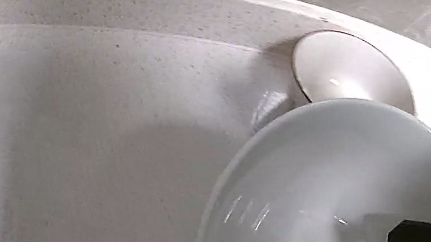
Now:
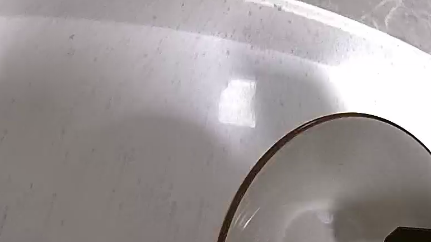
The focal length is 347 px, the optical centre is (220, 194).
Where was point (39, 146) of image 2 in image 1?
[84, 155]
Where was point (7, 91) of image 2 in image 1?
[51, 99]
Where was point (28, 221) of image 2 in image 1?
[72, 230]
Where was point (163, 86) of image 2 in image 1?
[211, 98]
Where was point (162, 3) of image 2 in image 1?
[209, 15]
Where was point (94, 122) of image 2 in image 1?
[141, 132]
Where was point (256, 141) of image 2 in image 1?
hidden
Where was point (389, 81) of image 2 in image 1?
out of view
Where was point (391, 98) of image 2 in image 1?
out of view
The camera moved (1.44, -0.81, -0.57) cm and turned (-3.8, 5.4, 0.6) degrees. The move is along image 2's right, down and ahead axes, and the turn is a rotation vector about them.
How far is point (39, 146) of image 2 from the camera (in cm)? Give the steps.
Match in image 1: (84, 155)
Lens distortion: too large to triangulate
Estimated depth ≈ 24.9 cm
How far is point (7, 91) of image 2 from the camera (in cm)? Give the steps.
Match in image 1: (51, 99)
Lens distortion: too large to triangulate
Estimated depth ≈ 25.1 cm
